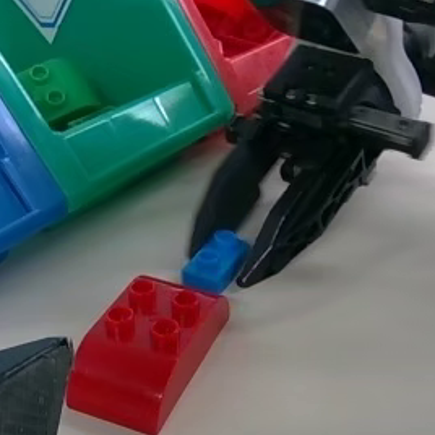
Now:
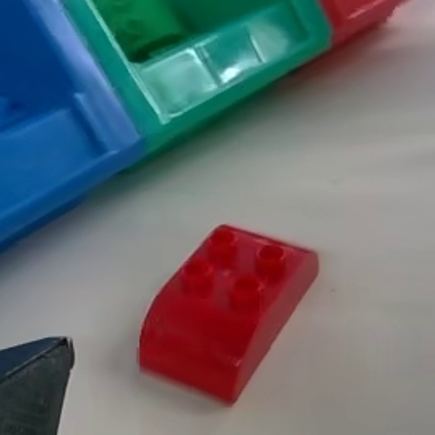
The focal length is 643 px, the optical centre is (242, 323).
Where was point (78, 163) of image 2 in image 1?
[5, 221]
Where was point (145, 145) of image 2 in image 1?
[67, 205]
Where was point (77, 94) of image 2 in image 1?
[3, 159]
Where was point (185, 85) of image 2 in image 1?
[103, 151]
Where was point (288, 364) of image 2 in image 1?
[205, 399]
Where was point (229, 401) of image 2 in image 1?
[154, 432]
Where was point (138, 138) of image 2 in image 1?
[62, 198]
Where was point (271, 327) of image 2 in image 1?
[189, 365]
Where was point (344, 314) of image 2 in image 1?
[254, 353]
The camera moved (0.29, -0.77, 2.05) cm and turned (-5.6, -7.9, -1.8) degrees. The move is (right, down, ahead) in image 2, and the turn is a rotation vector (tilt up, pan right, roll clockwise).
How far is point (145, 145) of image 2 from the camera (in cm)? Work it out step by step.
Match in image 1: (67, 205)
Lens distortion: small
Corrected for the turn = (67, 205) rotated by (5.6, 7.9, 1.8) degrees = (161, 139)
Shift in x = 161 - 145 = 16 px
Pixels from centre = 161 - 242 = -81 px
Depth = (focal length * move right - pixels from centre * move ahead) / shift = (643 * 0.29 - (-81) * 2.05) / 16 = (186.47 - (-166.05)) / 16 = 352.52 / 16 = 22.0 cm
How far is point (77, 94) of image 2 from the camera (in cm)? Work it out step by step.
Match in image 1: (3, 159)
Lens distortion: small
Corrected for the turn = (3, 159) rotated by (5.6, 7.9, 1.8) degrees = (100, 92)
Shift in x = 100 - 77 = 23 px
Pixels from centre = 100 - 242 = -142 px
Depth = (focal length * move right - pixels from centre * move ahead) / shift = (643 * 0.29 - (-142) * 2.05) / 23 = (186.47 - (-291.1)) / 23 = 477.57 / 23 = 20.8 cm
